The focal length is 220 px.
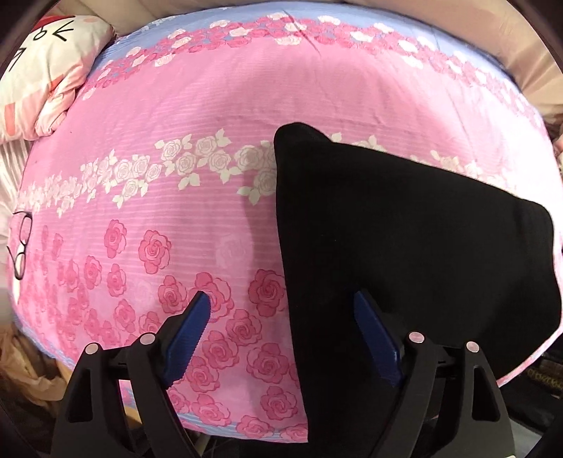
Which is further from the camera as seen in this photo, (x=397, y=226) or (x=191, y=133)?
(x=191, y=133)

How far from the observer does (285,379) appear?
0.470 ft

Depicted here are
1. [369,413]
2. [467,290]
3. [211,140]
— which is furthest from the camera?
[211,140]

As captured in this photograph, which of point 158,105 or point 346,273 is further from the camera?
point 158,105

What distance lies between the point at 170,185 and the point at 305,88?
169 millimetres

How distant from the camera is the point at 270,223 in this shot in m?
0.165

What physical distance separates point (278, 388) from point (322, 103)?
0.857 ft

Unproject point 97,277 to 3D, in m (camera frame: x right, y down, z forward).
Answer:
(-0.195, 0.042, 0.164)

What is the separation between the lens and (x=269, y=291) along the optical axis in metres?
0.158

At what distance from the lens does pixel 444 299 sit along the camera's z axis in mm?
124

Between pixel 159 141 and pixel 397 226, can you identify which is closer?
pixel 397 226

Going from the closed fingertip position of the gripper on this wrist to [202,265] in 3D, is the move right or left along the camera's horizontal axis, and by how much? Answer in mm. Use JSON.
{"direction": "left", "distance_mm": 63}

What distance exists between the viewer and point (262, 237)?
16.4 cm

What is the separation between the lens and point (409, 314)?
0.125m

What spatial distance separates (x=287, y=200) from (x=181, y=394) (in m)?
0.185

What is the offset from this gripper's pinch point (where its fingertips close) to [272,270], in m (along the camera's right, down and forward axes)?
(-0.008, -0.010, 0.029)

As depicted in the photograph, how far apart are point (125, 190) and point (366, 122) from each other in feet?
0.817

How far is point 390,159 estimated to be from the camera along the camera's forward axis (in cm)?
14.9

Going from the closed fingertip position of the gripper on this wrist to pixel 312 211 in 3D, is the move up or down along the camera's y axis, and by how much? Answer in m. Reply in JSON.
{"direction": "up", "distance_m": 0.051}

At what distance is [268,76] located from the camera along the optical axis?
199 millimetres

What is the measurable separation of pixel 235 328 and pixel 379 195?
5.62 inches

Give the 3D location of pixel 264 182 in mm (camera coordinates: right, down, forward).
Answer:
(-15, -44, 171)

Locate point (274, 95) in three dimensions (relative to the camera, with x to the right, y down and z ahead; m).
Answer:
(-0.009, -0.145, 0.190)

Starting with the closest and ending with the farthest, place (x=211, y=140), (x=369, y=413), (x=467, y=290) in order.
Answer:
(x=369, y=413) → (x=467, y=290) → (x=211, y=140)

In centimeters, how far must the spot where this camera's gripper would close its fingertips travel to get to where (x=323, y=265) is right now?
3.0

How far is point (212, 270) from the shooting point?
0.532 ft

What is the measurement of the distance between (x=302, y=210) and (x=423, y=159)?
0.145 meters
